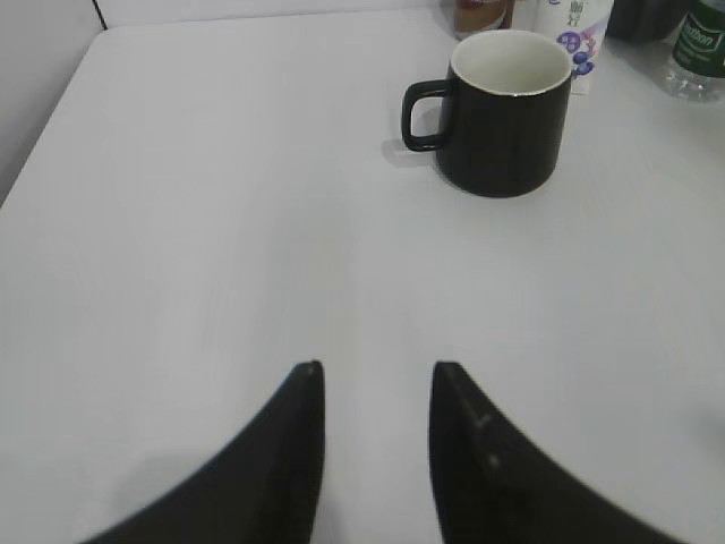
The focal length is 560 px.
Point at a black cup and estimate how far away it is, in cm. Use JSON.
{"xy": [517, 108], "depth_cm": 35.2}
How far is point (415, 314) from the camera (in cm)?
33.9
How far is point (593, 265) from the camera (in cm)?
35.8
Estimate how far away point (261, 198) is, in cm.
41.4
